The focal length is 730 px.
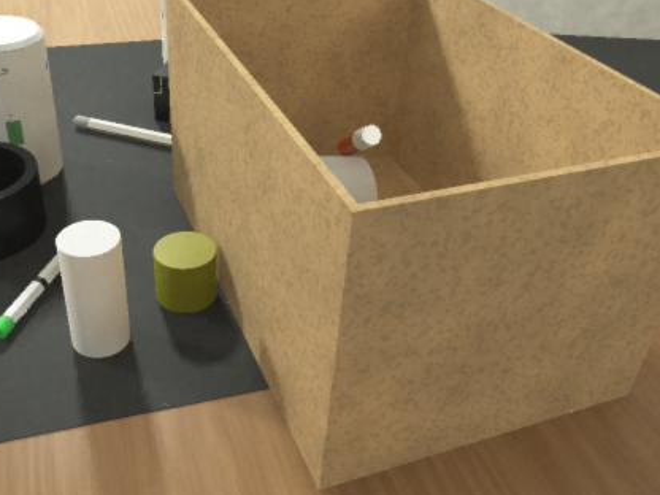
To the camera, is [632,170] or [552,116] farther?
[552,116]

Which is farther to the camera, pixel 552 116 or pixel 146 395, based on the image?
pixel 552 116

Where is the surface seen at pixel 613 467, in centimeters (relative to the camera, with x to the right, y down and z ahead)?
(15.1, 11.8, 40.7)

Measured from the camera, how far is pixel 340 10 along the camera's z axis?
55.5 centimetres

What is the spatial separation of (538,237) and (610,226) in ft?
0.134

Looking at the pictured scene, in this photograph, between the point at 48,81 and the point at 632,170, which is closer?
the point at 632,170

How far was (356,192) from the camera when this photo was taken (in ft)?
1.684

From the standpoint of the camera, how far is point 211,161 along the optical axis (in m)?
0.458

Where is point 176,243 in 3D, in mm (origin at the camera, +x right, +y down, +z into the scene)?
(-100, -3, 471)

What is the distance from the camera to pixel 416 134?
607 millimetres

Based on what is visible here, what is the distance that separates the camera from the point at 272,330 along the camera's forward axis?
40.2 centimetres

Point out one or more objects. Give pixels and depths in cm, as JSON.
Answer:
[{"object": "pencil", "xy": [122, 130], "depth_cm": 64.7}, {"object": "cylinder", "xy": [94, 287], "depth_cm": 40.2}, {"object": "can", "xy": [8, 88], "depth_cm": 51.6}]

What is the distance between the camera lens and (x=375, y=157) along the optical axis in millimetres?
653

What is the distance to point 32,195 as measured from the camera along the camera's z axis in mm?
502

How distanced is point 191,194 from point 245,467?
0.728ft

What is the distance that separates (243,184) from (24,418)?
17.5cm

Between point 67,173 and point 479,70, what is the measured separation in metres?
0.339

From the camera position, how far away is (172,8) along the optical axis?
484 millimetres
